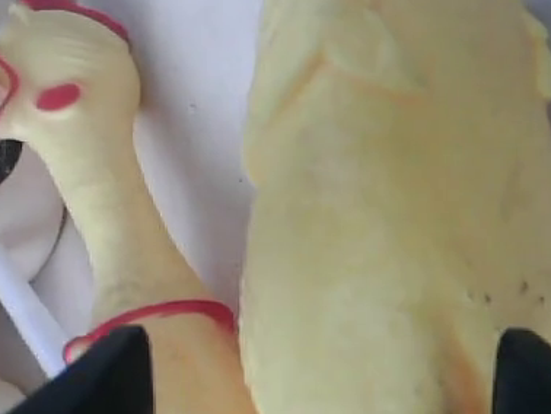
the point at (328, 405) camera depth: 5.1in.
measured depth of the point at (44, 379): 12.5in.
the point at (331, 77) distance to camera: 5.4in.
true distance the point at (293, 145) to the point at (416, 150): 0.9in.
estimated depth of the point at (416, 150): 5.4in.
